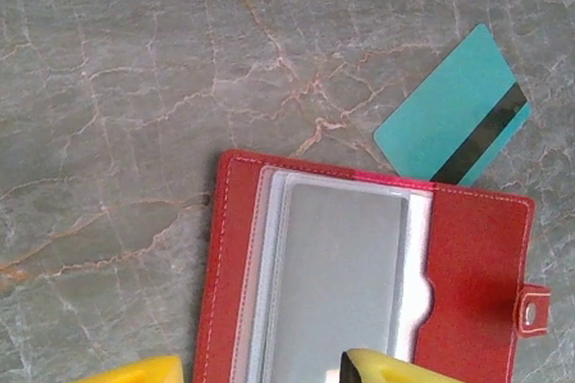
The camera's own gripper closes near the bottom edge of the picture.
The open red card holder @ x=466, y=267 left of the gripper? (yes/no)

no

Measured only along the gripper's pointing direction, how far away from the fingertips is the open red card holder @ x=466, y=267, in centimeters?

12.1cm

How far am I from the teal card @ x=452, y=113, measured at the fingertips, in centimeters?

17.7cm

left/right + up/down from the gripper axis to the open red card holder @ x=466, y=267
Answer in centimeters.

right: 9.2cm, down: 5.7cm

